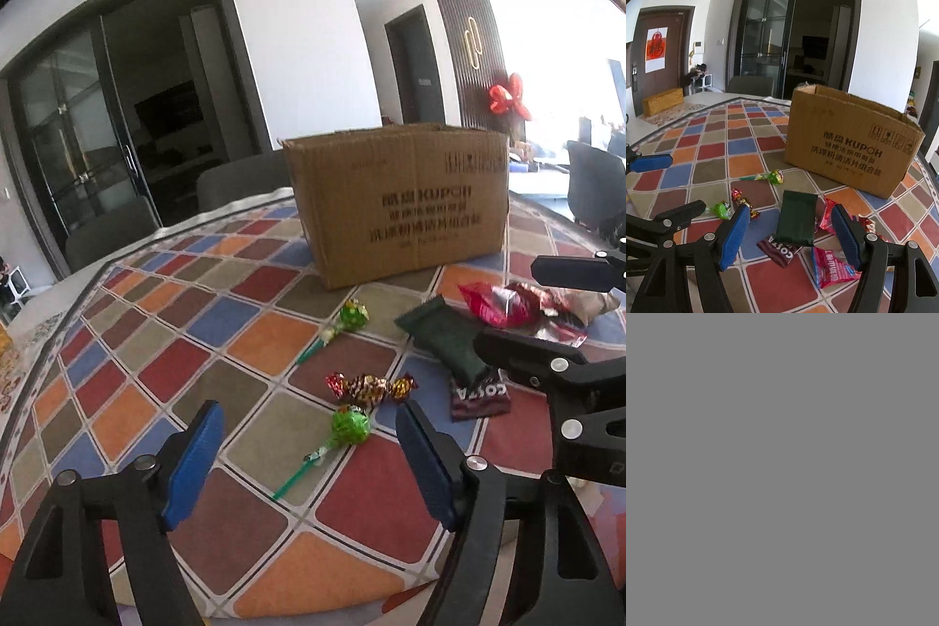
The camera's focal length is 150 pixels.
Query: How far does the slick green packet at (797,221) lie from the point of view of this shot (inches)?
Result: 7.2 inches.
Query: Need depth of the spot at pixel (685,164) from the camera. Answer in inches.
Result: 11.4 inches.
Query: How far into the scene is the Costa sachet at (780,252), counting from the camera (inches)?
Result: 6.2 inches.
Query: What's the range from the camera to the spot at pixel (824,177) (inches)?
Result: 11.5 inches.
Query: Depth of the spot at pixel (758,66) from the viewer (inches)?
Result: 66.0 inches.
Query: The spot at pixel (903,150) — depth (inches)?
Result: 7.3 inches.
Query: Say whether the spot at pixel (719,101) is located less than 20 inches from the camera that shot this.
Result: No.
